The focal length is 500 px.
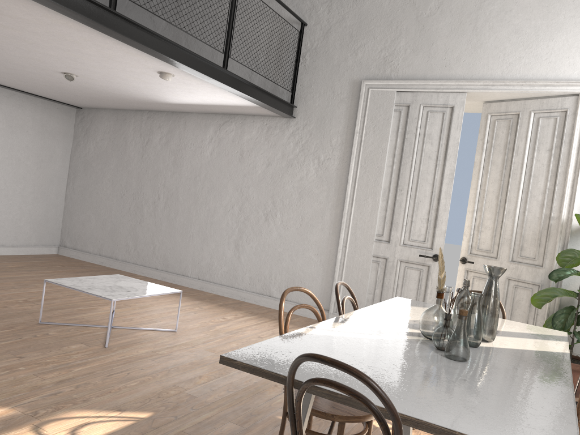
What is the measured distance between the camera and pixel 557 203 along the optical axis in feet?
16.4

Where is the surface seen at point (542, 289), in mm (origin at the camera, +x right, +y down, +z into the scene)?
(2538, 677, 5053)

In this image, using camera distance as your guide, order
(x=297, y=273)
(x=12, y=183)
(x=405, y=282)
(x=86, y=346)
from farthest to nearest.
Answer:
(x=12, y=183) → (x=297, y=273) → (x=405, y=282) → (x=86, y=346)

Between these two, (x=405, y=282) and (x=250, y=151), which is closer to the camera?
(x=405, y=282)

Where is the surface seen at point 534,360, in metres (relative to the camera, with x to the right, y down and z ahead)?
(1.12, 0.64, 2.30)

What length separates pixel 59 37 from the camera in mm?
4205

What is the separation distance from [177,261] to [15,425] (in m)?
4.65

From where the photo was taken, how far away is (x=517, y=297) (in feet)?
17.3

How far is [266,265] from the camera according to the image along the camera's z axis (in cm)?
653

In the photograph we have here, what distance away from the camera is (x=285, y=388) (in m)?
2.40

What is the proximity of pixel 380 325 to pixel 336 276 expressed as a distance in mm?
3443

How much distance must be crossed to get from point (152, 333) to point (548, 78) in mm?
4612

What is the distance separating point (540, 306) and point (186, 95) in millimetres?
4468

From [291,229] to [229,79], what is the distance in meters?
2.08

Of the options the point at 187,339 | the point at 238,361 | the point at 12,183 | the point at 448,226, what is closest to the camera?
the point at 238,361

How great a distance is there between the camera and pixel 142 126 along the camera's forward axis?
765cm

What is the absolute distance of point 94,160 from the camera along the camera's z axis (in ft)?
26.6

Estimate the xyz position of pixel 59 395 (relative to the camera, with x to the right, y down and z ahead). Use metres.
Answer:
(-1.40, 1.05, 3.04)

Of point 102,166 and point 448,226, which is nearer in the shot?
point 102,166

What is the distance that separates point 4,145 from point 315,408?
275 inches

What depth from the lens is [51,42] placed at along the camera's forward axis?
14.5ft

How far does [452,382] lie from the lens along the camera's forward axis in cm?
180

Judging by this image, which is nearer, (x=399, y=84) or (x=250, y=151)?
(x=399, y=84)
